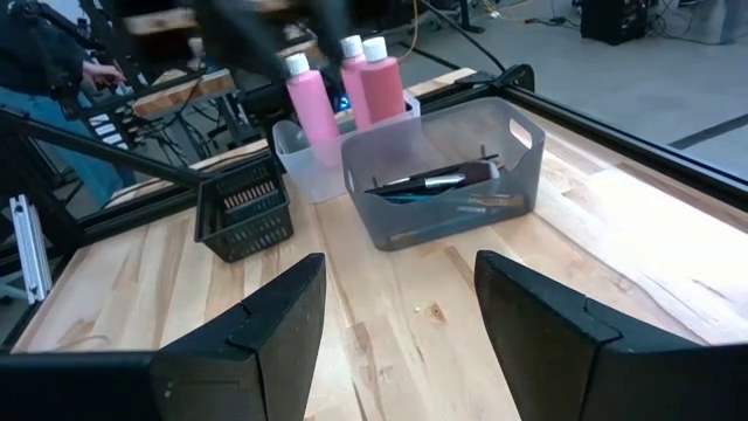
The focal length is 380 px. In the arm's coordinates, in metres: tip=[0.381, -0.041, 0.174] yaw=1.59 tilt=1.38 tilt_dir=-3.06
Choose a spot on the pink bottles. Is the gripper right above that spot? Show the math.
Pink bottles: pixel (351, 85)
Going straight down, the gripper lands: below the picture
Error right in the picture ≈ -0.057 m
Error up in the picture ≈ 0.433 m
Picture right, in the arm's axes = (cos(yaw), sin(yaw)) = (cos(1.59), sin(1.59)) = (-0.019, 1.000)
Picture up, in the arm's axes = (-sin(yaw), cos(yaw)) = (-1.000, -0.019)
Move = error right × picture right + error up × picture up = -0.057 × (-0.019, 1.000) + 0.433 × (-1.000, -0.019) = (-0.432, -0.065) m
Goal = tip + move = (0.381, -0.041) + (-0.432, -0.065) = (-0.051, -0.106) m
Length of the move = √((-0.432)² + (-0.065)²) = 0.437 m
Lined up (within 0.02 m)? 0.437 ≥ 0.02, so no
